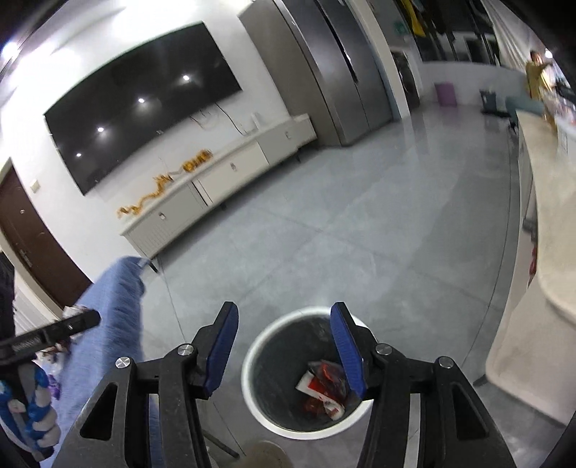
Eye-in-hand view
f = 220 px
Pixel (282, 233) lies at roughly 116.0 centimetres from the camera.
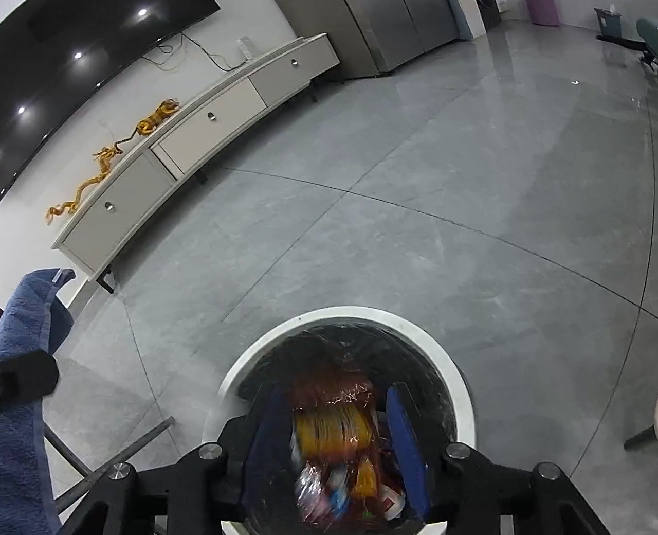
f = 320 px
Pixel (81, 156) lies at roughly 118.6 centimetres from the camera.
